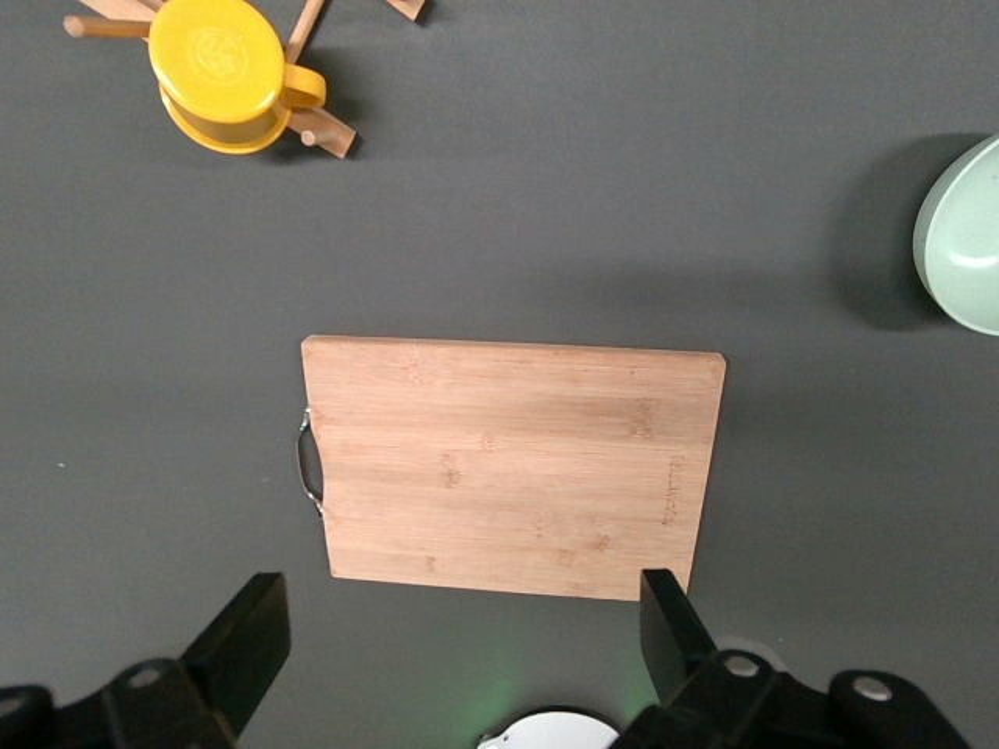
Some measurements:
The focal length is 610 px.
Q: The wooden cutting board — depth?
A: 0.504 m
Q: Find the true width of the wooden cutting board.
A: 0.327 m
